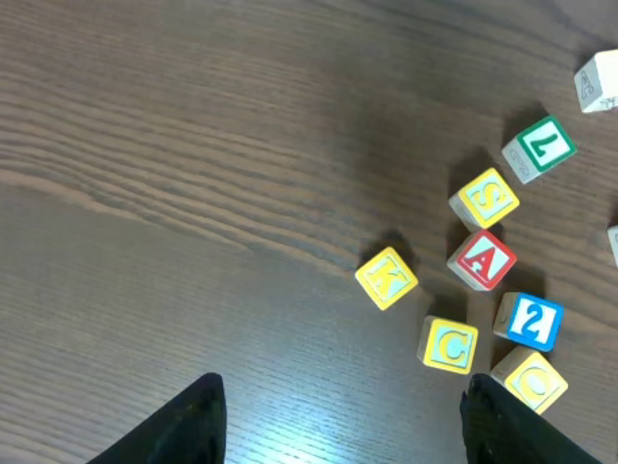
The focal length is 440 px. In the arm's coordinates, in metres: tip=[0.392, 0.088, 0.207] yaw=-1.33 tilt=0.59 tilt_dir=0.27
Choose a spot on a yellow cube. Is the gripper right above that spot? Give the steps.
Yellow cube: pixel (524, 372)
Where the gripper would land: (343, 332)
Gap right in the picture ≈ 0.112 m
Gap up in the picture ≈ -0.021 m
Picture right, in the arm's axes = (cos(yaw), sin(yaw)) = (cos(-1.33), sin(-1.33)) = (0.238, -0.971)
Picture up, in the arm's axes = (-sin(yaw), cos(yaw)) = (0.971, 0.238)
Move = gap right × picture right + gap up × picture up = 0.112 × (0.238, -0.971) + (-0.021) × (0.971, 0.238) = (0.006, -0.114) m
New position = tip + move = (0.392, 0.088) + (0.006, -0.114) = (0.398, -0.026) m
Length of the move = √(0.006² + (-0.114)²) = 0.114 m
Lined up (within 0.02 m)? 0.114 ≥ 0.02, so no
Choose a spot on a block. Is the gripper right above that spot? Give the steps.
Block: pixel (611, 81)
Where the gripper would land: (343, 332)
Gap right in the picture ≈ 0.176 m
Gap up in the picture ≈ 0.166 m
Picture right, in the arm's axes = (cos(yaw), sin(yaw)) = (cos(-1.33), sin(-1.33)) = (0.238, -0.971)
Picture up, in the arm's axes = (-sin(yaw), cos(yaw)) = (0.971, 0.238)
Move = gap right × picture right + gap up × picture up = 0.176 × (0.238, -0.971) + 0.166 × (0.971, 0.238) = (0.203, -0.131) m
New position = tip + move = (0.392, 0.088) + (0.203, -0.131) = (0.595, -0.043) m
Length of the move = √(0.203² + (-0.131)²) = 0.242 m
Lined up (within 0.02 m)? 0.242 ≥ 0.02, so no
